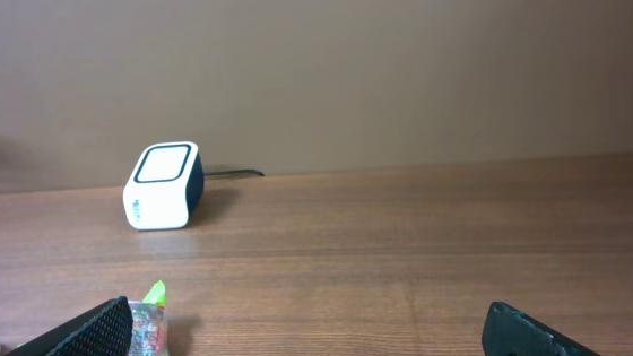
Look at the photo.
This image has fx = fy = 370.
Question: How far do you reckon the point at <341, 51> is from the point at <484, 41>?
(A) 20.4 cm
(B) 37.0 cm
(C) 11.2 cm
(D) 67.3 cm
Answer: (A) 20.4 cm

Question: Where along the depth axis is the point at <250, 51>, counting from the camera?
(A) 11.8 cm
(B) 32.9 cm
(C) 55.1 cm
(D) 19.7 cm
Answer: (C) 55.1 cm

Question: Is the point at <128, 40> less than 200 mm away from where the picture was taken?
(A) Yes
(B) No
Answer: (B) No

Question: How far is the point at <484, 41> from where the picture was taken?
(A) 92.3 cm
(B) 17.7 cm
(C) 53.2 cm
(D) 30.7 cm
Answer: (C) 53.2 cm

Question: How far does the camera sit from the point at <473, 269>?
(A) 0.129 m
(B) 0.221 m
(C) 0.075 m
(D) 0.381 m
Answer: (D) 0.381 m

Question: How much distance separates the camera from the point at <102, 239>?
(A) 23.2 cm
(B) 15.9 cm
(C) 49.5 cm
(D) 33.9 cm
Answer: (C) 49.5 cm

